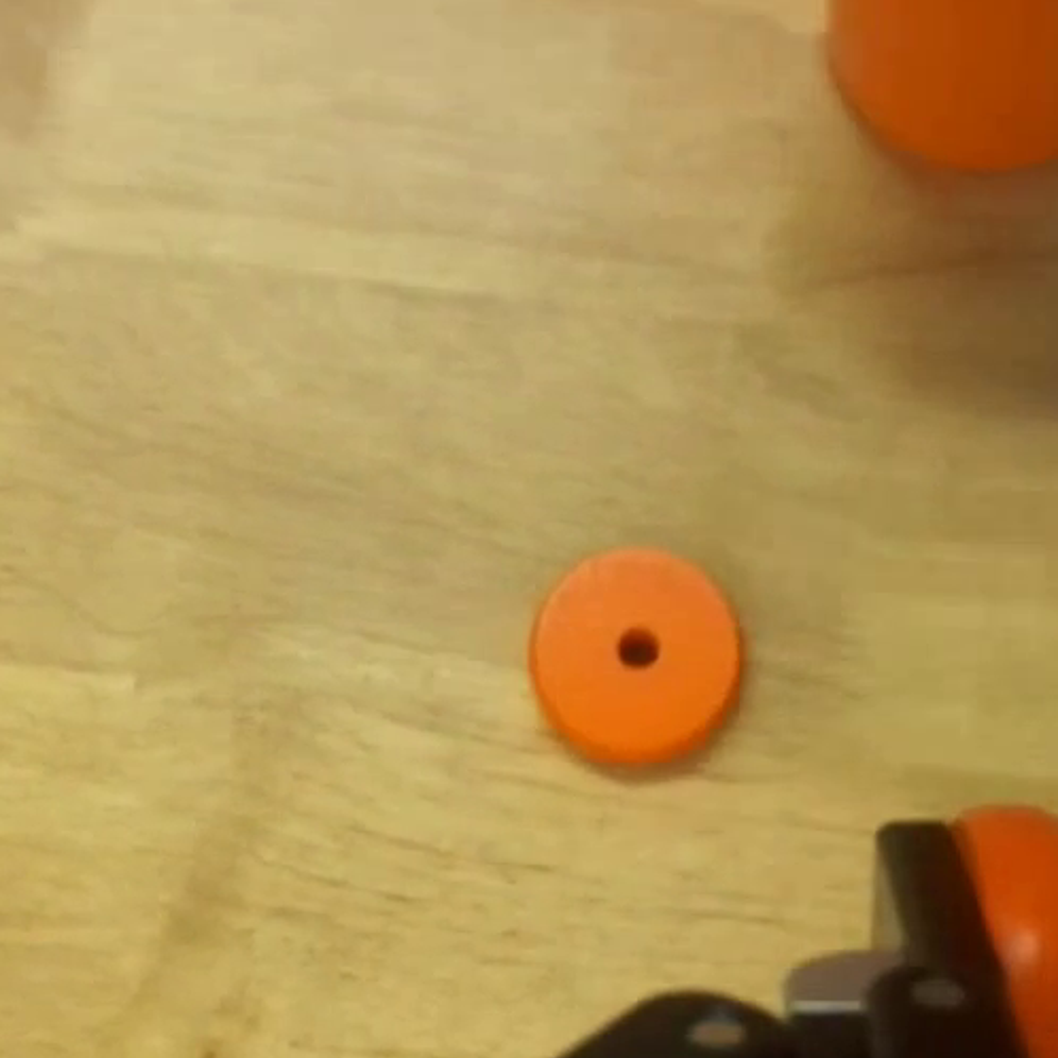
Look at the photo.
Query: With the gripper opened to 2 cm, will the orange disc at pixel (x=634, y=653) fit between the fingers?
Result: nope
